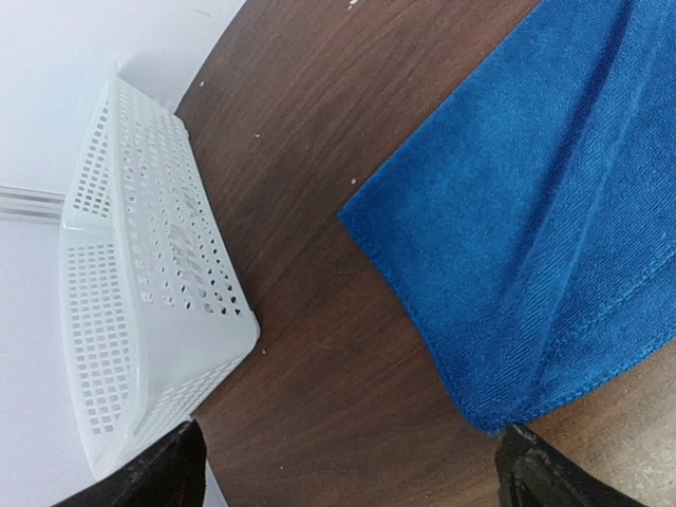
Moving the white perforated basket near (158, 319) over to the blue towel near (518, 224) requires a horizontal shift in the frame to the right.
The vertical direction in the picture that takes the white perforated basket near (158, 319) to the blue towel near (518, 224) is up.
